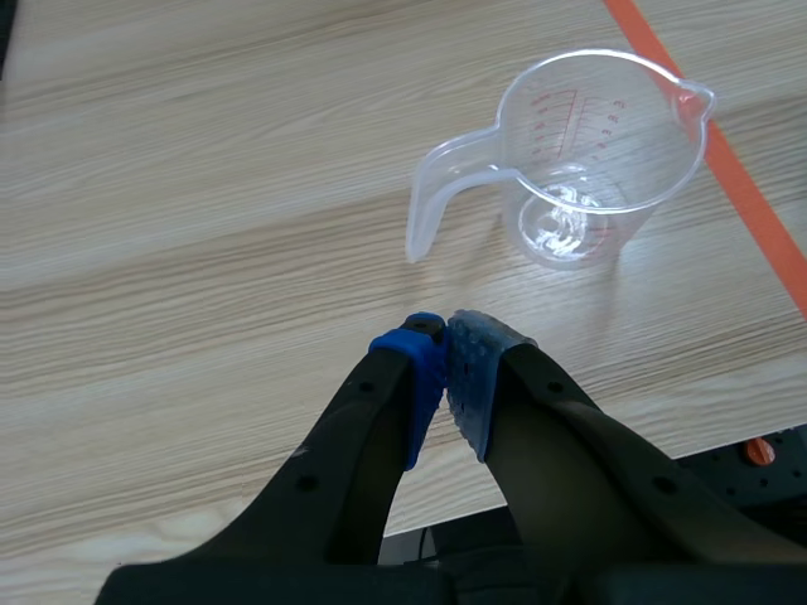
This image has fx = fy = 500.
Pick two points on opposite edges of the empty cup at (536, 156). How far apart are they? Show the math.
Real span ≈ 11.6 cm
Opposite edges: (430, 151), (697, 165)
Span in the image = √((697 - 430)² + (165 - 151)²) = 267 px
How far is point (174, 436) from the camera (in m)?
0.28
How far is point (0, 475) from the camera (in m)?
0.28
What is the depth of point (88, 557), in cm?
25.5
